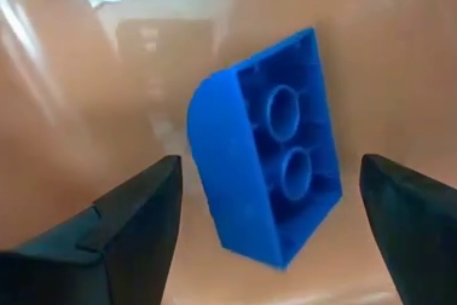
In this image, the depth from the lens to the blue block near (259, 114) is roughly 3 inches.
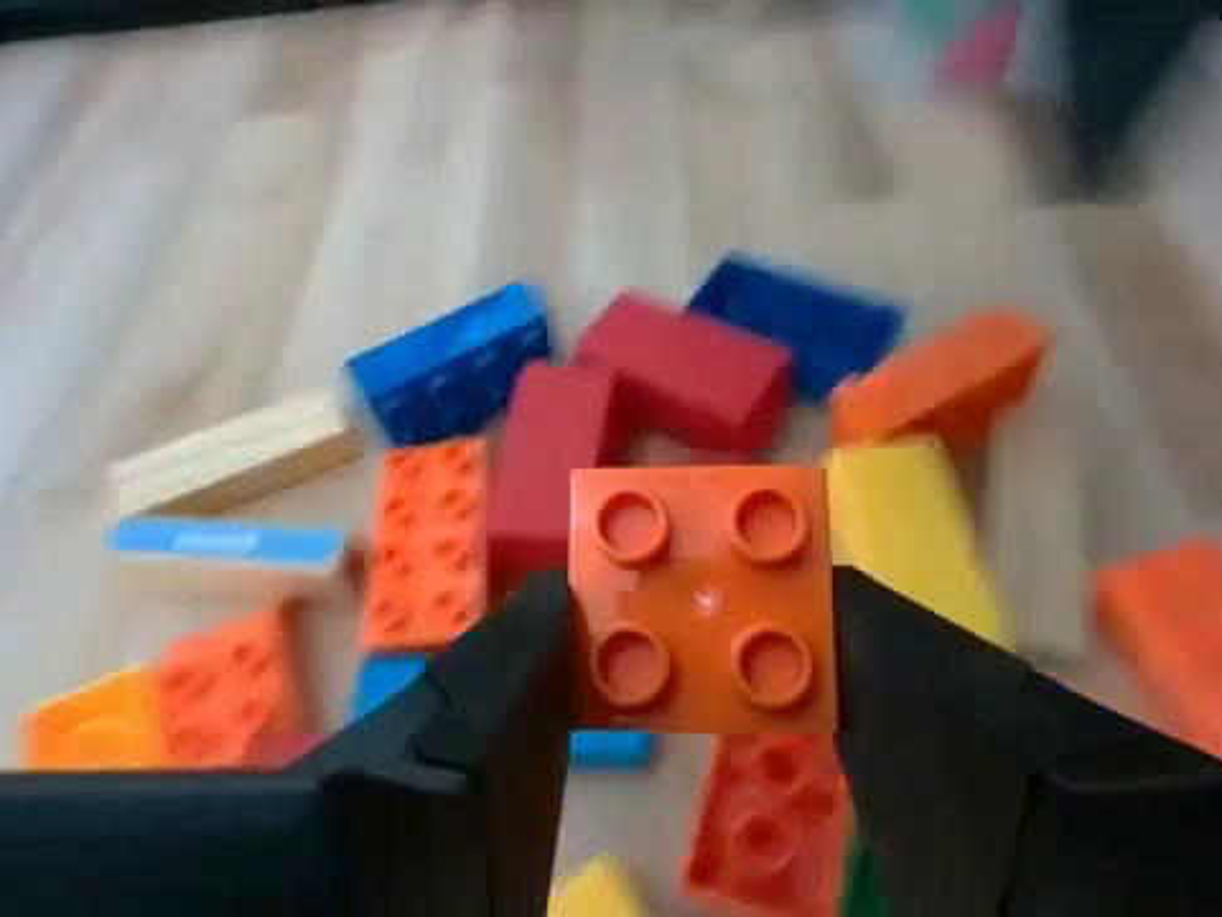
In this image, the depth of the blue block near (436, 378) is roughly 10 inches.
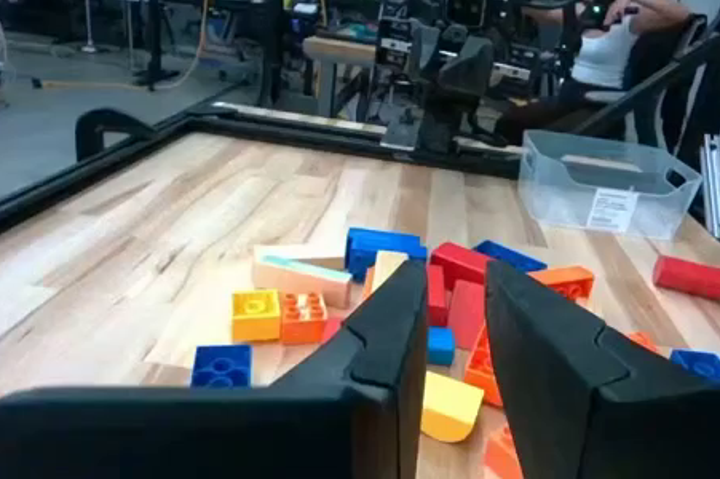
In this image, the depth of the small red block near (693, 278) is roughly 18 inches.
